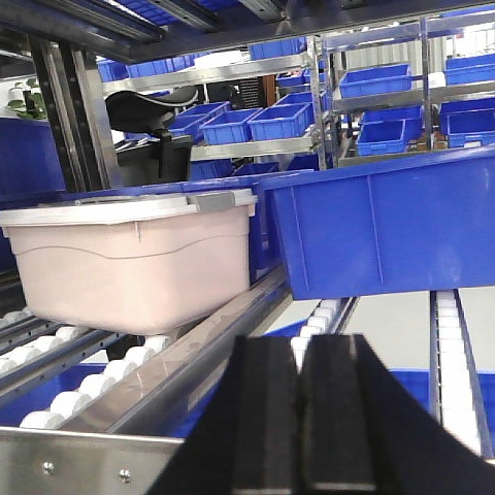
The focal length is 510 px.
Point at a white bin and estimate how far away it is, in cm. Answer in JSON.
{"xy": [141, 265], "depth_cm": 55.6}
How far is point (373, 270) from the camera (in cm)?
65.8
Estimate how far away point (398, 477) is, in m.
0.070
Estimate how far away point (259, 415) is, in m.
0.088
